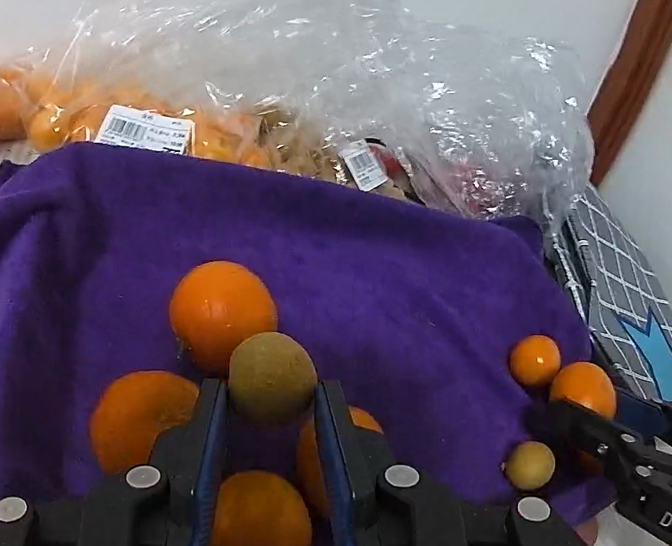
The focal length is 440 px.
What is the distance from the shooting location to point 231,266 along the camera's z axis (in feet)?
0.520

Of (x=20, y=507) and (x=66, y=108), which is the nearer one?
(x=20, y=507)

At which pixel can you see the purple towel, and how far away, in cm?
(349, 256), 26.8 cm

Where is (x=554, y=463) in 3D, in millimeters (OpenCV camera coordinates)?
(110, 90, 182)

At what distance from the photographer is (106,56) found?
237 millimetres

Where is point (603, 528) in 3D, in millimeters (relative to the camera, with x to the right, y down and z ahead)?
(164, 145, 191)

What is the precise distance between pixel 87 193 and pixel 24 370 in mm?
106

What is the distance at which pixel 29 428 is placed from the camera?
0.316 feet

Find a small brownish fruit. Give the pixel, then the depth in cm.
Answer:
(530,463), 17.9 cm

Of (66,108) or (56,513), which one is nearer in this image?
(56,513)

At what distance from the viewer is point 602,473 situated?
0.560 ft

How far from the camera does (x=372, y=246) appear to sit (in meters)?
0.281

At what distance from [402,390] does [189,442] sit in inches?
5.33

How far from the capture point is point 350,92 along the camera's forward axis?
326mm

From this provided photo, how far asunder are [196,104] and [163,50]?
0.051 meters

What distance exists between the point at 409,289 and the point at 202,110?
0.173 m

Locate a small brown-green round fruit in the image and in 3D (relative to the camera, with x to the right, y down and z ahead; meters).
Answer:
(272, 375), at (-0.016, 0.027, 0.112)

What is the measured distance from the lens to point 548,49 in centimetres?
26.8

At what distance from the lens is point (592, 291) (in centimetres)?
33.7

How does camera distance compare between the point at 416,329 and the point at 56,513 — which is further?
the point at 416,329
